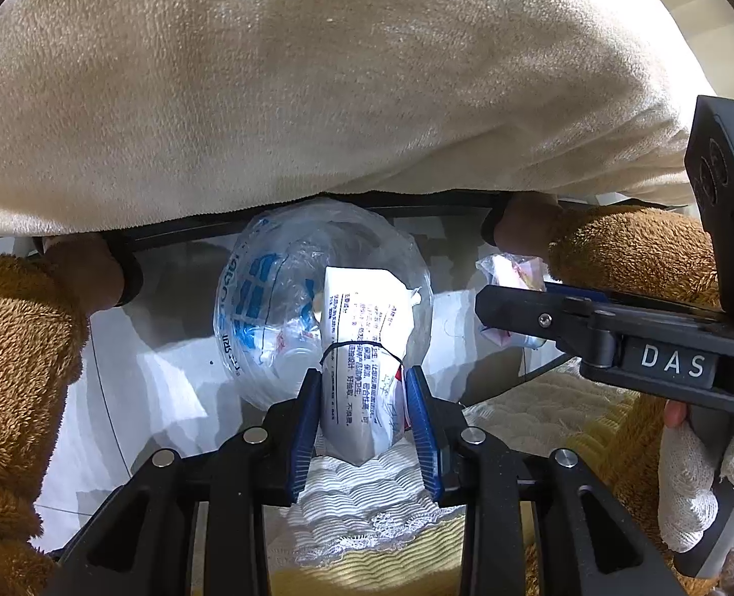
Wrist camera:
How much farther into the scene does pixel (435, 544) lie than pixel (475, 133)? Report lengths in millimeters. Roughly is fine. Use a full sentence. Pixel (435, 544) is more remote from the camera than pixel (475, 133) by 63 mm.
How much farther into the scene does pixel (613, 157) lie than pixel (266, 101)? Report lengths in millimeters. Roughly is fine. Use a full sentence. Pixel (613, 157) is more remote from the camera than pixel (266, 101) by 69 mm.
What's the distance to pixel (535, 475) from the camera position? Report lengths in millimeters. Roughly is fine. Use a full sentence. As far as I can tell, pixel (535, 475) is 62 mm from the camera.
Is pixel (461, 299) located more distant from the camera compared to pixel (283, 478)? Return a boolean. true
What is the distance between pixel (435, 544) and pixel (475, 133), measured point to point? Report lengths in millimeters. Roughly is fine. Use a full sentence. Measured point to point, pixel (435, 544) and pixel (475, 133) are 278 mm apart.
